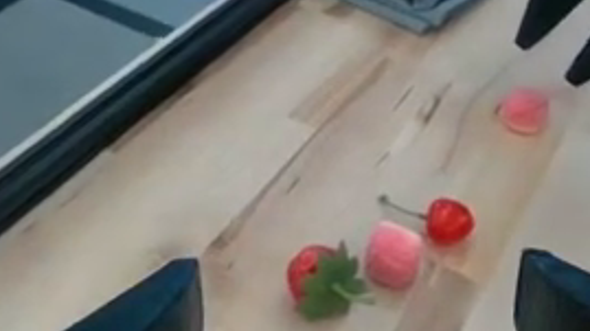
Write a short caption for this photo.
Small red and pink items rest on a wooden surface beneath a gripper.

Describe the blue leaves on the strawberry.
The leaves are green, not blue.

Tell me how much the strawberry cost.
The photo can't show what the strawberry cost.

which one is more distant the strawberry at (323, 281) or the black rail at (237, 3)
The black rail

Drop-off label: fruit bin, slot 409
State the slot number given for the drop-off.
Slot 409

